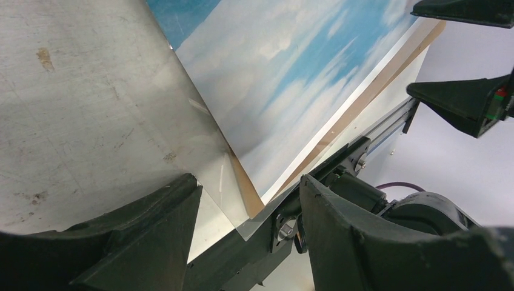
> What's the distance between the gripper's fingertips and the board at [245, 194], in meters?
0.054 meters.
